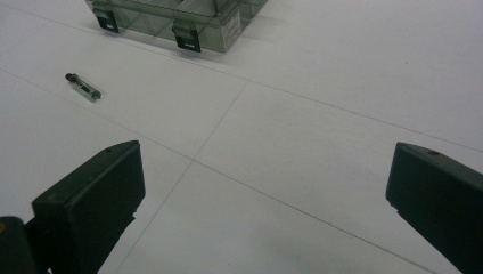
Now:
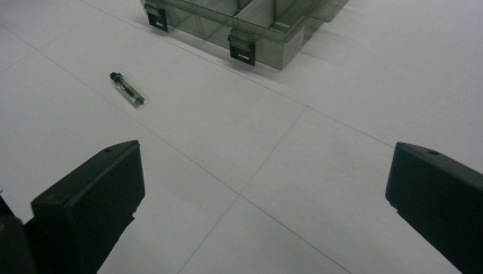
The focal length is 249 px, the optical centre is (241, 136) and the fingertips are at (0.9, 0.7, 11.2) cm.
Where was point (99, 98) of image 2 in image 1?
[57, 99]
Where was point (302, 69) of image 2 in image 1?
[243, 50]
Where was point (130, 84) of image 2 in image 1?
[86, 82]
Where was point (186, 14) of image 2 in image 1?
[133, 14]
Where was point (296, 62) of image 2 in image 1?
[238, 45]
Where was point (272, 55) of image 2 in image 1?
[214, 39]
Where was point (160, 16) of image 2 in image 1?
[109, 18]
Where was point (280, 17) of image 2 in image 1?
[221, 8]
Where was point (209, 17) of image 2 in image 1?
[152, 13]
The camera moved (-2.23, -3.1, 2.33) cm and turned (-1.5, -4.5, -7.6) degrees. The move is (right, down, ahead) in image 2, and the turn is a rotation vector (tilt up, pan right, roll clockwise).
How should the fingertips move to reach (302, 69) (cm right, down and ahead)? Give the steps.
Same point in image 1: (243, 50)
Lens distortion: small
Corrected for the turn = (243, 50) rotated by (1.5, 4.5, 7.6) degrees = (275, 44)
Disparity in x = 275 − 302 = -27 px
Pixels from centre = 275 − 241 = 34 px
Depth = (focal length × move right − pixels from centre × move ahead) / disparity = (249 × (-2.23) − 34 × 2.33) / (-27) = (-555.27 − 79.22) / (-27) = -634.49 / (-27) = 23.5 cm
Right of the camera = (x − centre x) × depth / focal length = (302 − 241) × 23.5 / 249 = 5.8 cm
Down from the camera = (y − centre y) × depth / focal length = (69 − 136) × 23.5 / 249 = -6.3 cm
From the fingertips = (right, down, depth) − fingertips = (5.8, -6.3, 23.5) − (0.9, 0.7, 11.2) = (4.9, -7.0, 12.3) cm
Between the fingers? no
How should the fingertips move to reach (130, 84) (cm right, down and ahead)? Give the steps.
Same point in image 1: (86, 82)
Lens distortion: small
Corrected for the turn = (86, 82) rotated by (1.5, 4.5, 7.6) degrees = (119, 60)
Disparity in y = 60 − 84 = -24 px
Pixels from centre = 60 − 136 = -76 px
Depth = (focal length × move down − pixels from centre × move ahead) / disparity = (249 × (-3.1) − (-76) × 2.33) / (-24) = (-771.9 − (-177.08)) / (-24) = -594.82 / (-24) = 24.8 cm
Right of the camera = (x − centre x) × depth / focal length = (130 − 241) × 24.8 / 249 = -11.1 cm
Down from the camera = (y − centre y) × depth / focal length = (84 − 136) × 24.8 / 249 = -5.2 cm
From the fingertips = (right, down, depth) − fingertips = (-11.1, -5.2, 24.8) − (0.9, 0.7, 11.2) = (-12.0, -5.9, 13.6) cm
Between the fingers? no
